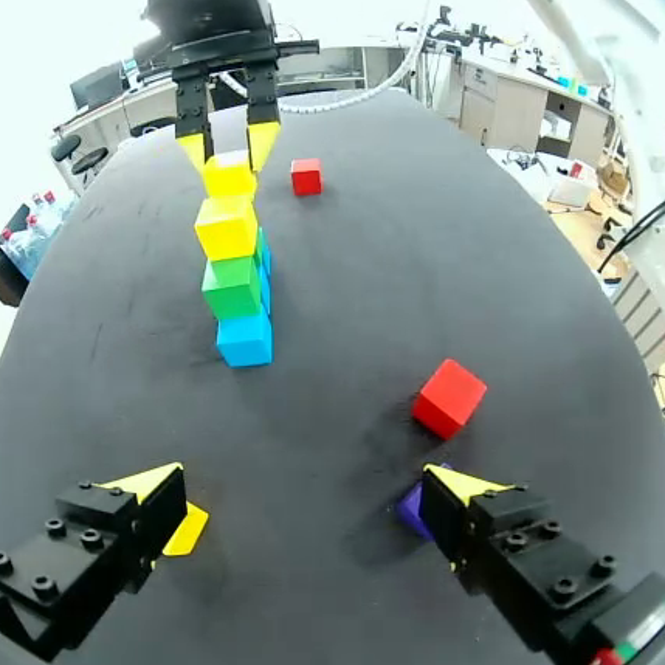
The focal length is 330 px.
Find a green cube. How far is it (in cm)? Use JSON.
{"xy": [230, 285], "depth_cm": 18.4}
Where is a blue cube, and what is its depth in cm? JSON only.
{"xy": [244, 343], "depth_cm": 20.2}
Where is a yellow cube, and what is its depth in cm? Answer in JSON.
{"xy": [227, 227], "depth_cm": 17.4}
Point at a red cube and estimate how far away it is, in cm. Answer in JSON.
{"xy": [450, 397], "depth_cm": 16.3}
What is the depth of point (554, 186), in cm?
133.6
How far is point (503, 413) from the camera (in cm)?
18.2
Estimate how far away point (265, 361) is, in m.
0.220
